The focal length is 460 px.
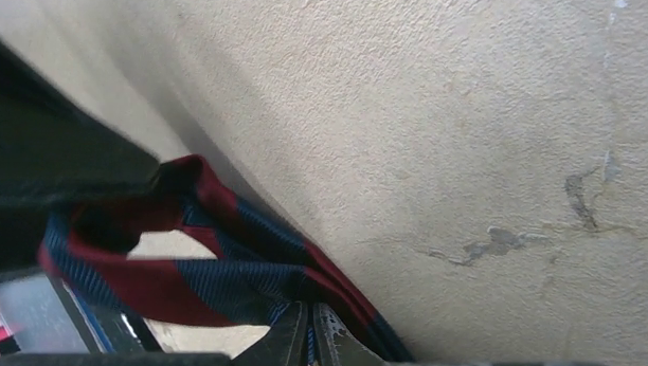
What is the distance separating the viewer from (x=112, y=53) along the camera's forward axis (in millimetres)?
204

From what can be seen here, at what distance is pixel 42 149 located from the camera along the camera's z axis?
11.7cm

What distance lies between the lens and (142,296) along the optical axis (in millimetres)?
129

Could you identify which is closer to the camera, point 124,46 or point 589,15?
point 589,15

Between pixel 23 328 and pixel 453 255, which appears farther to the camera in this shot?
pixel 23 328

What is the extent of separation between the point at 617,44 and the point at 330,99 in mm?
67

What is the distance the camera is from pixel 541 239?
98mm

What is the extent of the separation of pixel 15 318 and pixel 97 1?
0.62 meters

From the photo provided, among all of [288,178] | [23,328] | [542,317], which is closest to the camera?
[542,317]

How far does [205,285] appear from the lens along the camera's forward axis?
0.433 ft

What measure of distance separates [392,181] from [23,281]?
51.8 centimetres

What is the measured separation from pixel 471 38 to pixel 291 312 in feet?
0.27

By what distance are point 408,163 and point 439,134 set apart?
12 millimetres

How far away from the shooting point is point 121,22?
0.624 ft

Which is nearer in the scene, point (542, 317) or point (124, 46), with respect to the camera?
point (542, 317)

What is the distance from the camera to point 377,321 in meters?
0.14

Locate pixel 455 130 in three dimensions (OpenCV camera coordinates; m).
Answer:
(0.029, -0.012, 0.104)

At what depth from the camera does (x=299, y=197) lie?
0.15 metres

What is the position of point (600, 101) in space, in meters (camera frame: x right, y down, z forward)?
(0.049, -0.015, 0.083)

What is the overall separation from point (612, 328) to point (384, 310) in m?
0.06

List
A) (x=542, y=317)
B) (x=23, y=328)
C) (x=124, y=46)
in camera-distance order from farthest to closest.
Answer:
(x=23, y=328), (x=124, y=46), (x=542, y=317)

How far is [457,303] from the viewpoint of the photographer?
11.8 centimetres

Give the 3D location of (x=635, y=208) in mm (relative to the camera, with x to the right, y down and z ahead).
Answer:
(57, 5, 84)
